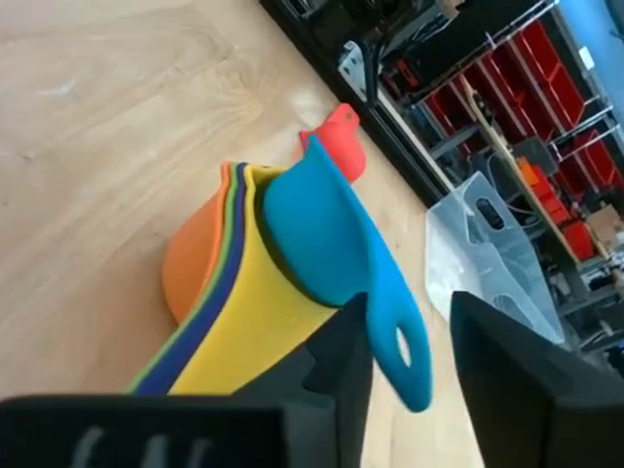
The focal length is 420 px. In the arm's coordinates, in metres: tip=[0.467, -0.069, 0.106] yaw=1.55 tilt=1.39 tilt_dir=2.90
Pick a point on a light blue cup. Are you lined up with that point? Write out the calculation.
Light blue cup: at (323, 234)
Spot straight below the gripper: (166, 440)
Offset right in the image ~ -0.013 m (measured in the arm's xy plane; from this camera angle, the point appears right of the landing spot)
Offset up in the image ~ 0.039 m
Image right, in the arm's axes = (cos(yaw), sin(yaw)) = (cos(1.55), sin(1.55)) = (0.021, 1.000)
Image up, in the arm's axes = (-sin(yaw), cos(yaw)) = (-1.000, 0.021)
Move = offset right * image right + offset up * image up = -0.013 * (0.021, 1.000) + 0.039 * (-1.000, 0.021) = (-0.039, -0.012) m
Goal = tip + move = (0.467, -0.069) + (-0.039, -0.012) = (0.428, -0.081) m
Distance to move = sqrt((-0.039)**2 + (-0.012)**2) = 0.041 m
Lined up (within 0.02 m)? 0.041 >= 0.02, so no
